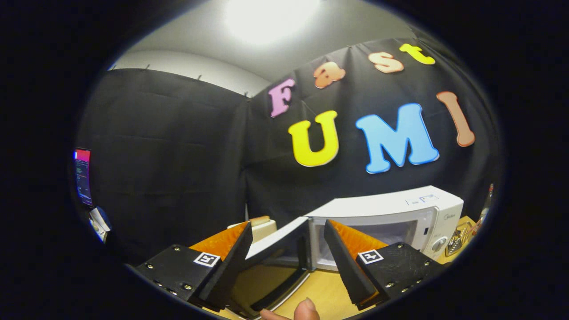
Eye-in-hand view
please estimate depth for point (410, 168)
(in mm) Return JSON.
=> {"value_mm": 420}
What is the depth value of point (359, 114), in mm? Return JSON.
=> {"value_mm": 573}
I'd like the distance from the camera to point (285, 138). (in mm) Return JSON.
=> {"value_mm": 856}
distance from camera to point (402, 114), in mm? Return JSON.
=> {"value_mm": 430}
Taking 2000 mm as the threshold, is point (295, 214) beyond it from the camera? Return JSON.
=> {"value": false}
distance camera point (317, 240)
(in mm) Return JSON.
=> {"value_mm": 313}
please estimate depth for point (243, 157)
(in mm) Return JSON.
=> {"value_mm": 1030}
